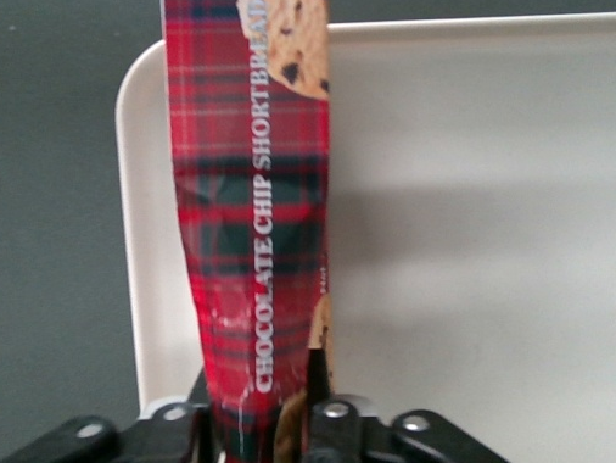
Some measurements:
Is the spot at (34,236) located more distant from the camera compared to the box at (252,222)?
Yes
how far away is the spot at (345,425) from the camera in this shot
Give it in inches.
4.3 inches
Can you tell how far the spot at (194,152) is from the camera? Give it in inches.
4.1 inches
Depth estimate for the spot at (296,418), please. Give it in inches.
4.7 inches
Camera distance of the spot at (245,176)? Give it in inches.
4.1 inches
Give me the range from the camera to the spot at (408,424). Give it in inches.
4.3 inches
